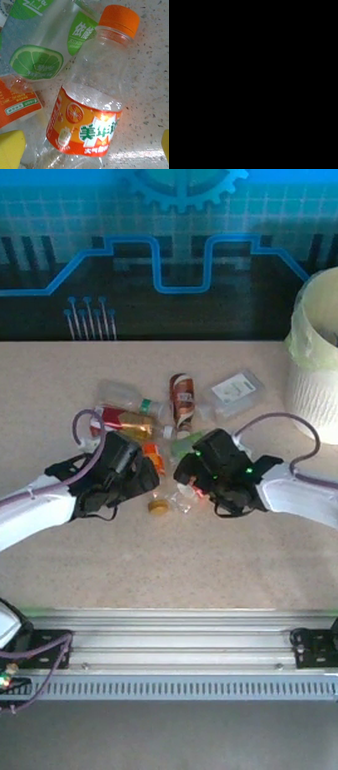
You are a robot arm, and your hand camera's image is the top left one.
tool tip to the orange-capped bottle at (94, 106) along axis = 0.010 meters
